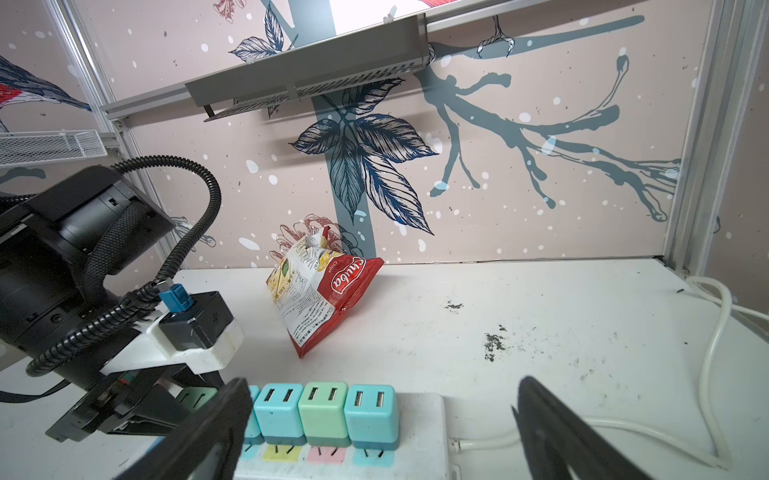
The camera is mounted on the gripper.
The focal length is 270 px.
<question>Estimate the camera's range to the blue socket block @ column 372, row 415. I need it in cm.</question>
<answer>20.8</answer>
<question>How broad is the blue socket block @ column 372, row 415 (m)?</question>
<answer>0.042</answer>
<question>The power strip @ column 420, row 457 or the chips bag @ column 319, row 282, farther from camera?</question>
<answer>chips bag</answer>
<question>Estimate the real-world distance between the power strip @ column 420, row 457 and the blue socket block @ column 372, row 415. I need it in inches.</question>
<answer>2.2</answer>
